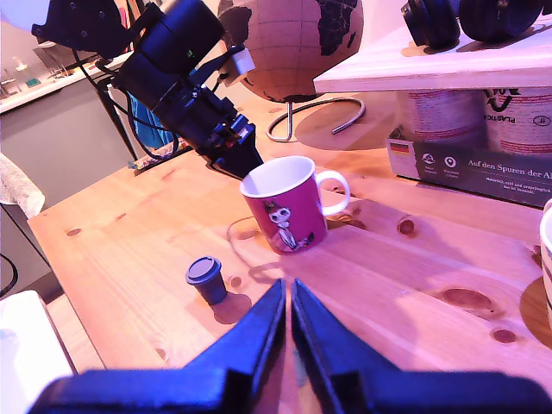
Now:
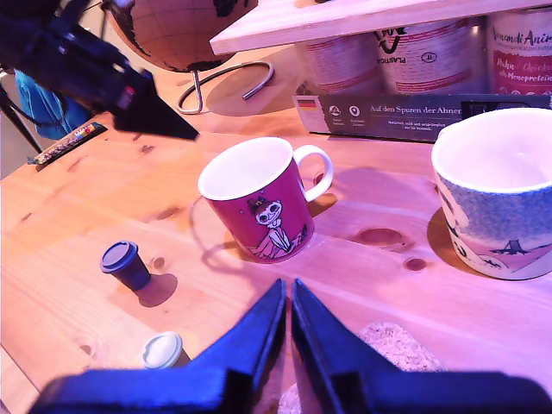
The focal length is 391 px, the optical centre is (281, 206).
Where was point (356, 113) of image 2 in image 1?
[452, 164]
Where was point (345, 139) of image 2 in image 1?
[435, 188]
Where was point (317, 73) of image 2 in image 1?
[416, 121]
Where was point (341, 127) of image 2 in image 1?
[432, 175]
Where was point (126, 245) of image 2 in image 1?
[211, 261]
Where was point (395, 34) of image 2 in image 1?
[507, 93]
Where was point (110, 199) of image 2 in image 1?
[197, 212]
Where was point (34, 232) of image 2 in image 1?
[126, 232]
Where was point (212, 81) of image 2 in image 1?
[303, 112]
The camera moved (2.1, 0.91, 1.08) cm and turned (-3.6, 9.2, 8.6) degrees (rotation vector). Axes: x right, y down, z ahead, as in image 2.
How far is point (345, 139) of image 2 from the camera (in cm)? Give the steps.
Match in image 1: (435, 188)
Lens distortion: small
Corrected for the turn = (435, 188) rotated by (3.6, -9.2, -8.6) degrees = (361, 147)
Parallax in x = 361 - 345 = 16 px
Pixels from centre = 361 - 281 = 80 px
Depth = (focal length * move right - pixels from centre * move ahead) / parallax = (391 * 2.1 - 80 * 1.08) / 16 = (821.1 - 86.4) / 16 = 734.7 / 16 = 45.9 cm
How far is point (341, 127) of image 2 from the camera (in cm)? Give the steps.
Match in image 1: (432, 175)
Lens distortion: small
Corrected for the turn = (432, 175) rotated by (3.6, -9.2, -8.6) degrees = (357, 135)
Parallax in x = 357 - 341 = 16 px
Pixels from centre = 357 - 281 = 76 px
Depth = (focal length * move right - pixels from centre * move ahead) / parallax = (391 * 2.1 - 76 * 1.08) / 16 = (821.1 - 82.08) / 16 = 739.02 / 16 = 46.2 cm
